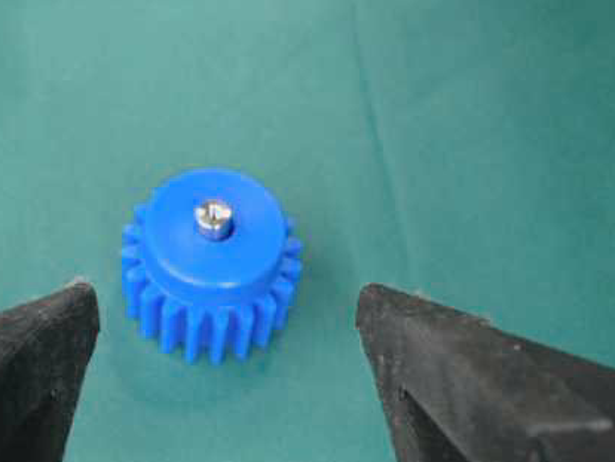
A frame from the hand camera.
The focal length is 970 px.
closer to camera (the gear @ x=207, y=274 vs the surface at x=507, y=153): the gear @ x=207, y=274
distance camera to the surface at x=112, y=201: 15.0 inches
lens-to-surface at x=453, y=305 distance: 14.9 inches
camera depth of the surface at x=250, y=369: 13.8 inches
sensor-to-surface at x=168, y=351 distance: 13.5 inches
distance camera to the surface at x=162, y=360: 13.6 inches
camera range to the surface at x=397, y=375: 5.4 inches
